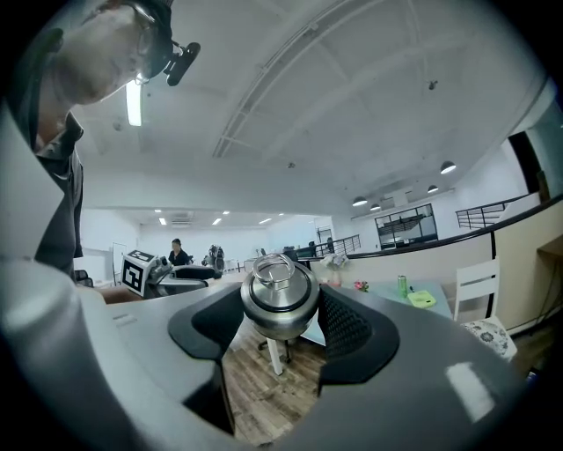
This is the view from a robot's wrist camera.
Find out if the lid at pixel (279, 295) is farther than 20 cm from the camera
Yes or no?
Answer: No
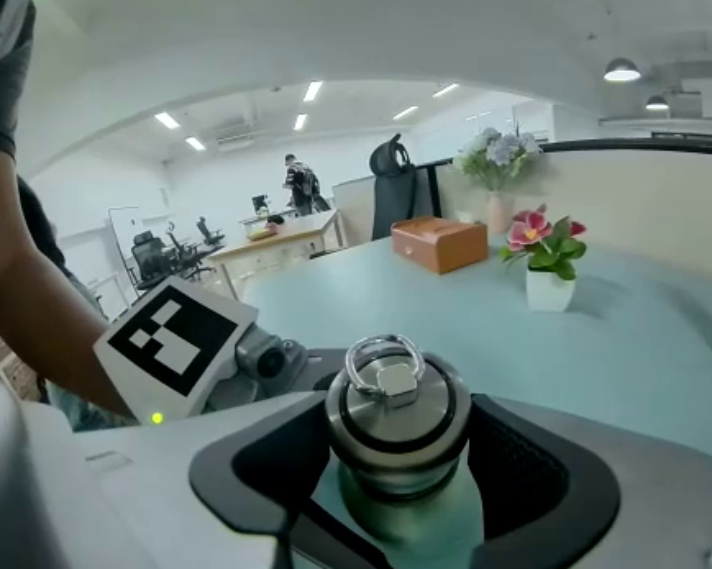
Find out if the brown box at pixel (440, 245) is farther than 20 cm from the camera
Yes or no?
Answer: Yes
